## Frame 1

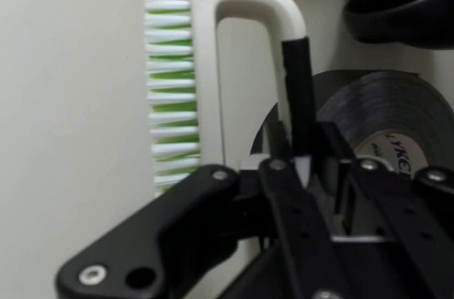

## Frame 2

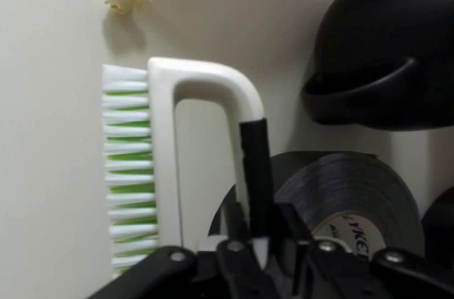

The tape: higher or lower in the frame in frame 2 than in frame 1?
lower
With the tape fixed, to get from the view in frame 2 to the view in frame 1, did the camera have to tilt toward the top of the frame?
no
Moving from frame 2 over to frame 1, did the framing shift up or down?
down
